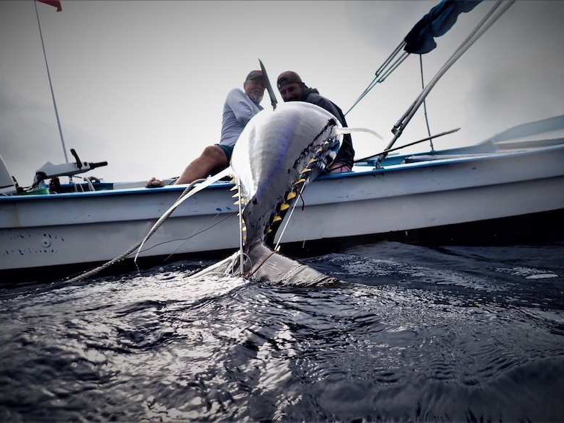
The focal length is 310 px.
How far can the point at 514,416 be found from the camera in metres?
0.79

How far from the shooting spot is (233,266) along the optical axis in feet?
6.80

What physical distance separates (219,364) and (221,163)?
10.2ft

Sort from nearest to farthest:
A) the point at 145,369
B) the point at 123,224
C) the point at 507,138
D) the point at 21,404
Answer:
the point at 21,404 < the point at 145,369 < the point at 123,224 < the point at 507,138

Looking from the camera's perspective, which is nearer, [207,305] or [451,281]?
[207,305]

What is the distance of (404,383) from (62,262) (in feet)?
11.5

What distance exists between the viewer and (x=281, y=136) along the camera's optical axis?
2656 millimetres

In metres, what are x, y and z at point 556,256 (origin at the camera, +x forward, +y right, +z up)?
(2.59, 2.28, -0.38)

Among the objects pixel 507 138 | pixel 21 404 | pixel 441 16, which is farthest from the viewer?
pixel 507 138

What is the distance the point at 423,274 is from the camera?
2217 millimetres

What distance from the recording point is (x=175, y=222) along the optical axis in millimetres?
3344

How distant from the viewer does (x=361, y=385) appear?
944 mm

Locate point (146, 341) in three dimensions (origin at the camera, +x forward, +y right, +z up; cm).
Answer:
(120, -52, -49)

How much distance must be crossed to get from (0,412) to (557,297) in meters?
2.26

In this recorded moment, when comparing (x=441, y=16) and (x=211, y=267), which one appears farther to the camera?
(x=441, y=16)

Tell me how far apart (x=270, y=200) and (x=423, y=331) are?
135cm

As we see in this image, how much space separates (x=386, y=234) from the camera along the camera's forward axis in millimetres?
3644

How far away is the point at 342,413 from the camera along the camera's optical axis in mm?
850

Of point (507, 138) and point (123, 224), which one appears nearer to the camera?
point (123, 224)

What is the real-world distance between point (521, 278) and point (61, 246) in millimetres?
4007

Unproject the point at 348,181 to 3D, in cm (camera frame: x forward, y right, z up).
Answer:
(345, 74, 33)

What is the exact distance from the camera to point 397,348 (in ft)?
3.69

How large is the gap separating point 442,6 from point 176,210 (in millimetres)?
4415
